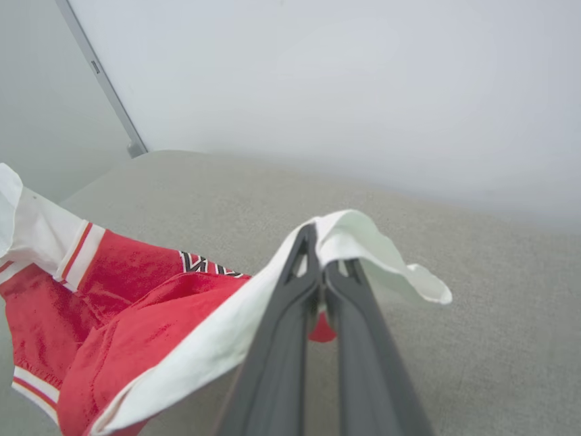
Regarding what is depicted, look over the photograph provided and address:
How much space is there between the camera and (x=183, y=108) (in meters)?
0.957

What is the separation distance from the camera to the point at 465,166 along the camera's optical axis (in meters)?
0.584

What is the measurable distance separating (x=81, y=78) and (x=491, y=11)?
108.5cm

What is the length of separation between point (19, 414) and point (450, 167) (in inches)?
28.12

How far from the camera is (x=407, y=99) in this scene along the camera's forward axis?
570 millimetres

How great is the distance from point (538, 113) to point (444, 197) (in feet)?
0.740

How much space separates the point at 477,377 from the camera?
27.4 cm

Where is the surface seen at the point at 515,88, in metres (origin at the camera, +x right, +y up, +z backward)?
(0.339, 0.196, -0.464)

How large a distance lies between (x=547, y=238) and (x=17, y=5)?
1260mm

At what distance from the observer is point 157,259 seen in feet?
0.955

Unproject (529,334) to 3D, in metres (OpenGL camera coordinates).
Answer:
(0.226, -0.111, -0.290)

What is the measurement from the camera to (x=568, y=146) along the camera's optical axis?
0.466 metres

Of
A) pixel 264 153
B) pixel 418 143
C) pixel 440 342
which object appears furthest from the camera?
pixel 264 153

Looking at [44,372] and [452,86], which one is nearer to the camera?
[44,372]

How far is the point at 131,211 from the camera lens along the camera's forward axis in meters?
0.597

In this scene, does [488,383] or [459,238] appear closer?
[488,383]

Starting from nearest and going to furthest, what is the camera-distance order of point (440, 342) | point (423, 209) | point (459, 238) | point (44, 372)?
point (44, 372) < point (440, 342) < point (459, 238) < point (423, 209)

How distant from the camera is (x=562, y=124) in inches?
17.86

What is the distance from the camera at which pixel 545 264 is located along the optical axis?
1.140 feet

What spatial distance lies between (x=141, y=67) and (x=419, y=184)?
817mm

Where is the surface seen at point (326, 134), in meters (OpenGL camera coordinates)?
(0.079, 0.184, -0.722)

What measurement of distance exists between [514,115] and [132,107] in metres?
1.083

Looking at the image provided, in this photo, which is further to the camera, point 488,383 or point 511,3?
point 511,3
